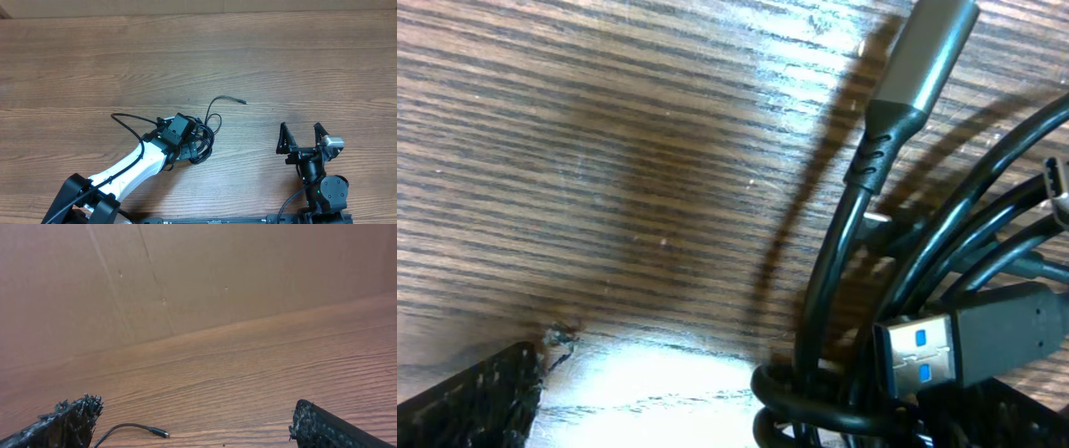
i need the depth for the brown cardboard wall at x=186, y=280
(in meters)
Maybe 0.584 m.
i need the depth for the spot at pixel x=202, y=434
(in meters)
Maybe 0.300 m.
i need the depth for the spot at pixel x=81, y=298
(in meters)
Maybe 0.634 m.
